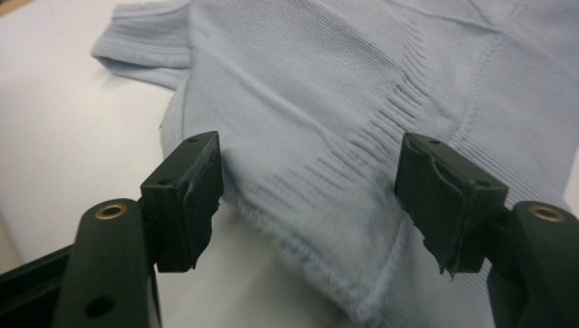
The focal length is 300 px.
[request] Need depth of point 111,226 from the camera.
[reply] 6.6 centimeters
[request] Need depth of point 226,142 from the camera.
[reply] 12.2 centimeters
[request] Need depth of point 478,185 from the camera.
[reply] 7.2 centimeters
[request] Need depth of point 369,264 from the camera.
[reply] 10.0 centimeters
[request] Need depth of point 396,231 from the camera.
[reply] 10.5 centimeters
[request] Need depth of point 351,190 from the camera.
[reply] 11.3 centimeters
